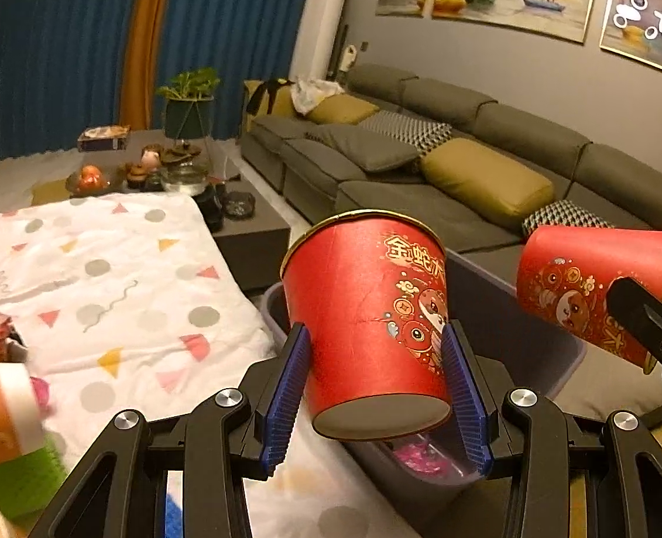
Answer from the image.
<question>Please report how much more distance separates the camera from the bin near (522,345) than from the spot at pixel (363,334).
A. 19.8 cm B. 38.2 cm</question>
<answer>A.</answer>
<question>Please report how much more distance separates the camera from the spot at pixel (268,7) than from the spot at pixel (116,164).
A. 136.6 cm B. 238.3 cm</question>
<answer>A.</answer>
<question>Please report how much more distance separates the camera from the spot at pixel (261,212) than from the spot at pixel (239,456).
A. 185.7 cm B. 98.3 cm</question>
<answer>B.</answer>
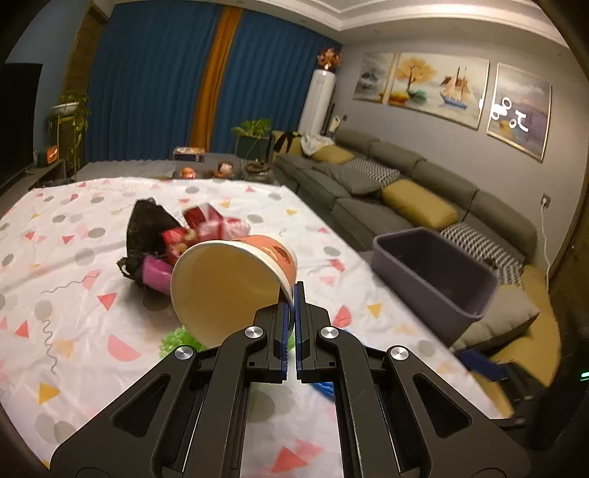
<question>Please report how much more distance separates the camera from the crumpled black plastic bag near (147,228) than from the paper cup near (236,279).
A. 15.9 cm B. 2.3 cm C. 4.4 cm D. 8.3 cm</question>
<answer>C.</answer>
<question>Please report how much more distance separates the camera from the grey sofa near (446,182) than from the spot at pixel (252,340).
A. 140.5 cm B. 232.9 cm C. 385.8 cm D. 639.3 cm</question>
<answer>A.</answer>
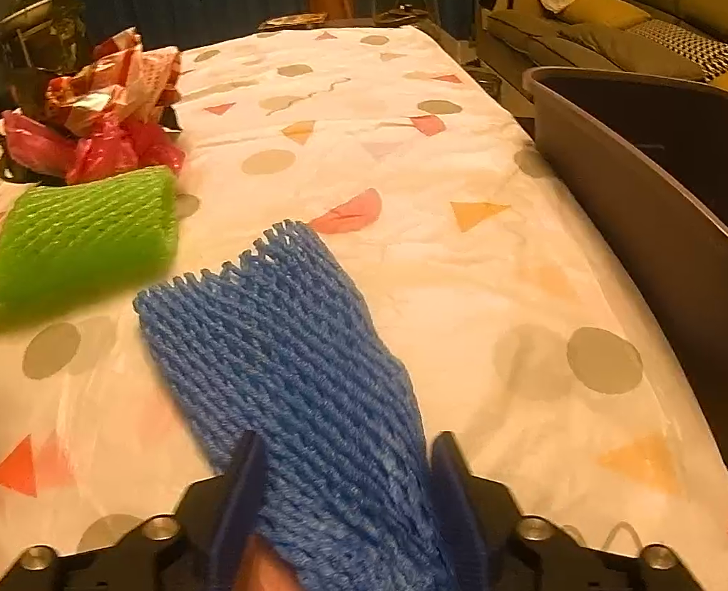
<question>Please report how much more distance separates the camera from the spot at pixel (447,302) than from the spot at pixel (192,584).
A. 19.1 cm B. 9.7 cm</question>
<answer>B.</answer>
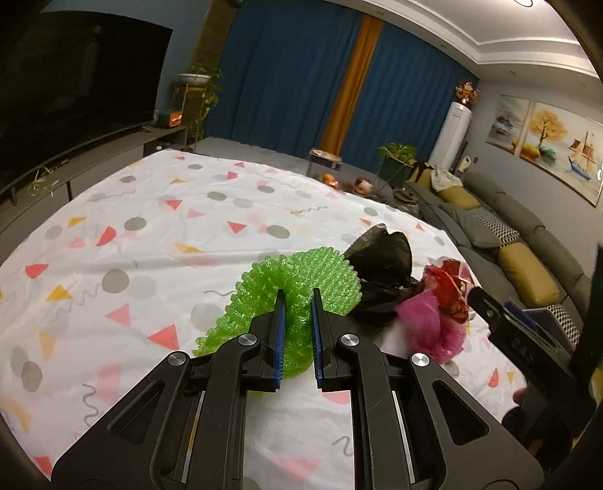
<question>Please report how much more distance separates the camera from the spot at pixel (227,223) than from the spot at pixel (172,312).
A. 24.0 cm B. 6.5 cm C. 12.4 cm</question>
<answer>C.</answer>
